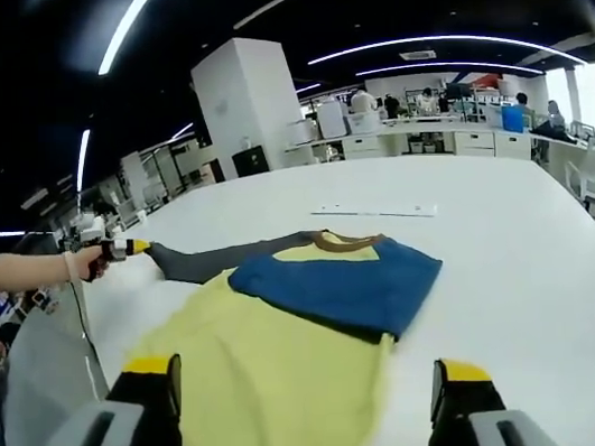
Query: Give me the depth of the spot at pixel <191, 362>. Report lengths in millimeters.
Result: 239 millimeters
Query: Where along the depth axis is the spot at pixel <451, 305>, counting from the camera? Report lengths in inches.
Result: 8.5 inches
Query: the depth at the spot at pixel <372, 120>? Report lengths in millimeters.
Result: 2210 millimeters
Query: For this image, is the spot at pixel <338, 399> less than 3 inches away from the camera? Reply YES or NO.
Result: NO
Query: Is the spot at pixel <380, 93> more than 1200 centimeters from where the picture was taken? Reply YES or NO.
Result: NO
